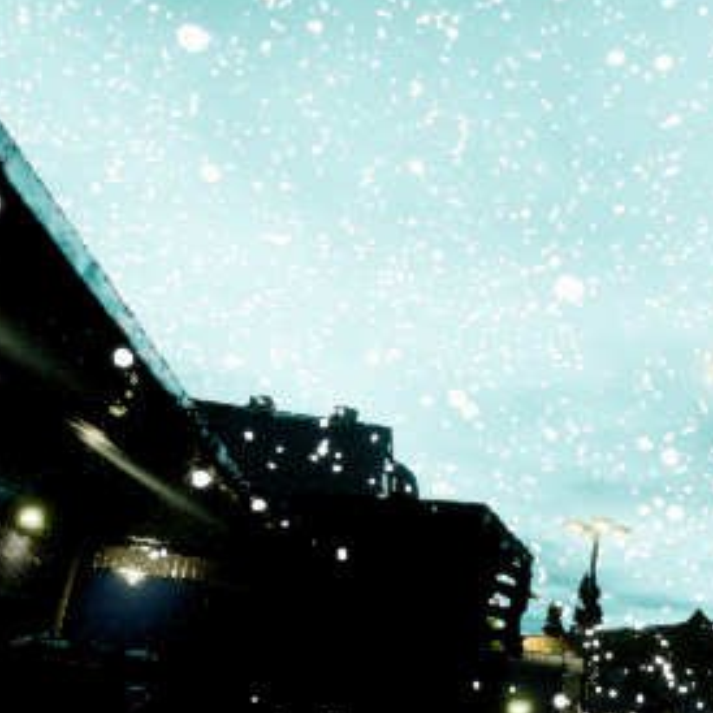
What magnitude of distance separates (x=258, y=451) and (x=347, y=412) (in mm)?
53902

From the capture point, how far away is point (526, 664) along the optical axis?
28312 millimetres

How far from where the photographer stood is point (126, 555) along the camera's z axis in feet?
74.7

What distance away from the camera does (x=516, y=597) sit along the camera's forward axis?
7941mm

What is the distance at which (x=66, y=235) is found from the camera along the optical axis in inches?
244

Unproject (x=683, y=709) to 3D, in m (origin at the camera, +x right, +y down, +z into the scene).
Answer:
(13.83, 15.03, 32.14)

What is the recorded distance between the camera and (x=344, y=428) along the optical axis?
78.4ft

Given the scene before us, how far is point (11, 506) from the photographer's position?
18696mm

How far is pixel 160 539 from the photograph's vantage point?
23.0m

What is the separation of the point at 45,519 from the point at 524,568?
15.2 metres

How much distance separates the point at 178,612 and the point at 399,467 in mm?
10629

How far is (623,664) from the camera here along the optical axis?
47.0 metres

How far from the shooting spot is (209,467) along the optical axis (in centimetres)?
1137

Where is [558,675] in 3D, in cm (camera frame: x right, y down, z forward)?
(729, 1162, 2810)

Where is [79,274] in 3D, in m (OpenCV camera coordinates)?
(-1.97, -0.52, 6.51)

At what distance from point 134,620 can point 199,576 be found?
1.99 m
